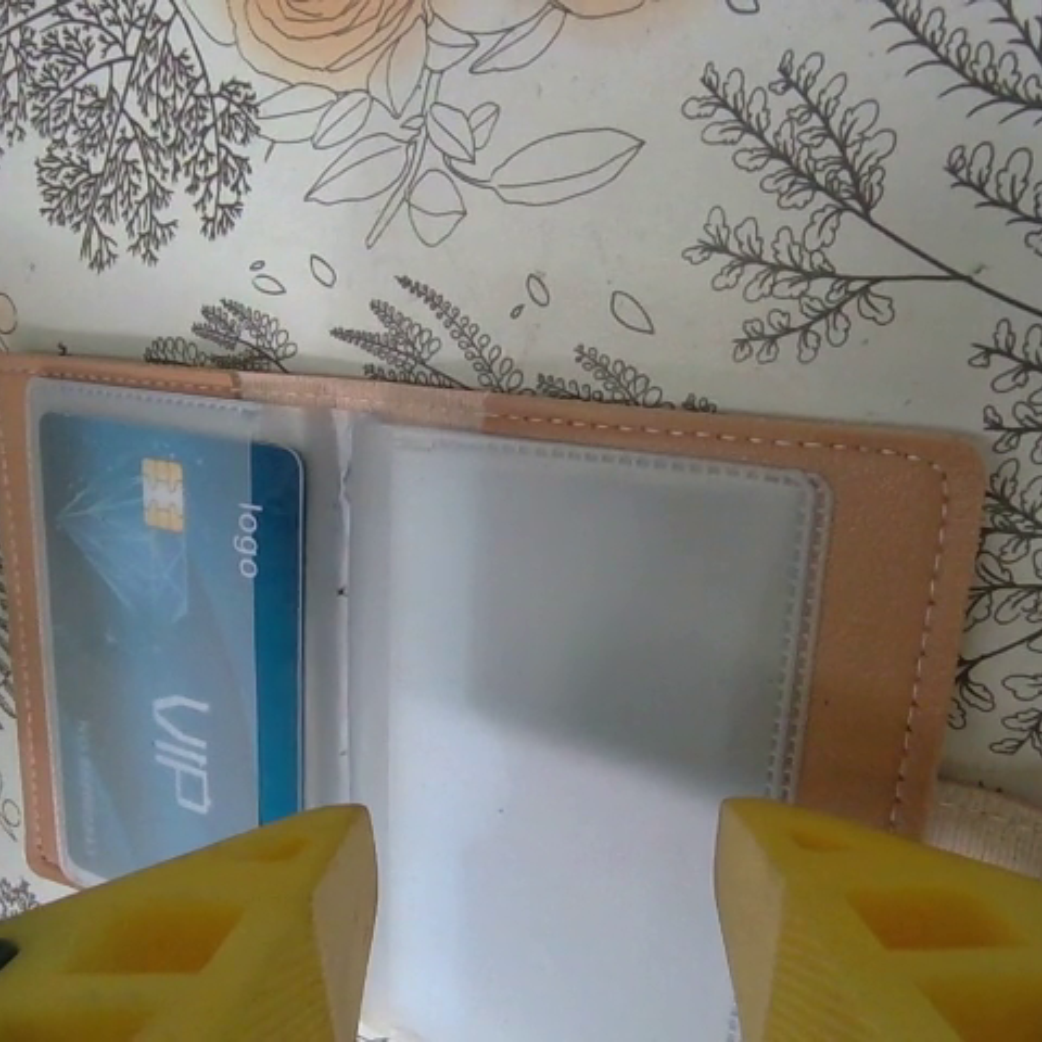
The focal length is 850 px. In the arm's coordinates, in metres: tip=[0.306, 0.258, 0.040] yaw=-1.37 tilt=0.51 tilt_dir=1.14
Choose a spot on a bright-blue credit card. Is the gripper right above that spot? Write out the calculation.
Bright-blue credit card: at (170, 526)
Going straight down, the gripper lands at: (621, 753)
Error right in the image: about -0.071 m
Error up in the image: about 0.030 m
Image right, in the arm's axes = (cos(yaw), sin(yaw)) = (cos(-1.37), sin(-1.37)) = (0.199, -0.980)
Image up, in the arm's axes = (-sin(yaw), cos(yaw)) = (0.980, 0.199)
Move = error right * image right + error up * image up = -0.071 * (0.199, -0.980) + 0.030 * (0.980, 0.199) = (0.015, 0.076) m
Goal = tip + move = (0.306, 0.258) + (0.015, 0.076) = (0.321, 0.334) m
Distance to move = sqrt(0.015^2 + 0.076^2) = 0.077 m
Lined up (within 0.02 m)? 0.077 >= 0.02, so no
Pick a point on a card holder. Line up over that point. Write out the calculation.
Card holder: at (595, 619)
Going straight down, the gripper lands at: (621, 753)
Error right in the image: about -0.004 m
Error up in the image: about 0.018 m
Image right, in the arm's axes = (cos(yaw), sin(yaw)) = (cos(-1.37), sin(-1.37)) = (0.199, -0.980)
Image up, in the arm's axes = (-sin(yaw), cos(yaw)) = (0.980, 0.199)
Move = error right * image right + error up * image up = -0.004 * (0.199, -0.980) + 0.018 * (0.980, 0.199) = (0.017, 0.008) m
Goal = tip + move = (0.306, 0.258) + (0.017, 0.008) = (0.323, 0.266) m
Distance to move = sqrt(0.017^2 + 0.008^2) = 0.019 m
Lined up before moving (within 0.02 m)? 0.019 < 0.02, so yes
